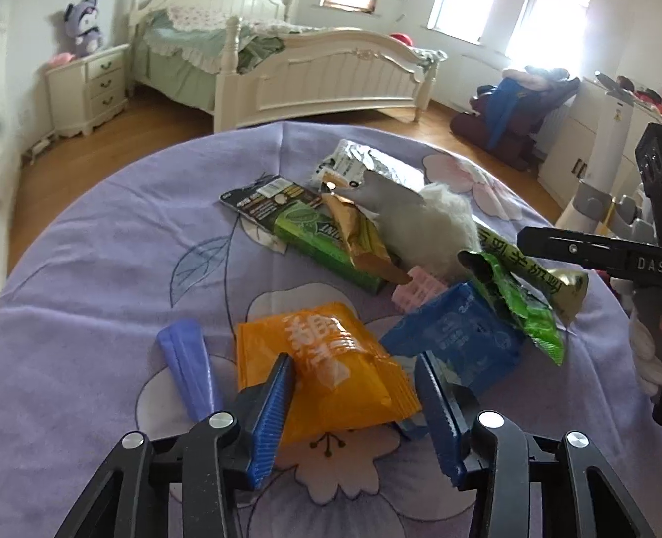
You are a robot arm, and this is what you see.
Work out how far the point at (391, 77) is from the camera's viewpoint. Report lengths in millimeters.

1847 mm.

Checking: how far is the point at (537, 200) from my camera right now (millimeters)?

Maybe 1806 mm.

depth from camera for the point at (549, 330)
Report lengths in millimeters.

Maybe 136 mm.

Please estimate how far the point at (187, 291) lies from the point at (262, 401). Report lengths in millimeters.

I get 106 mm.

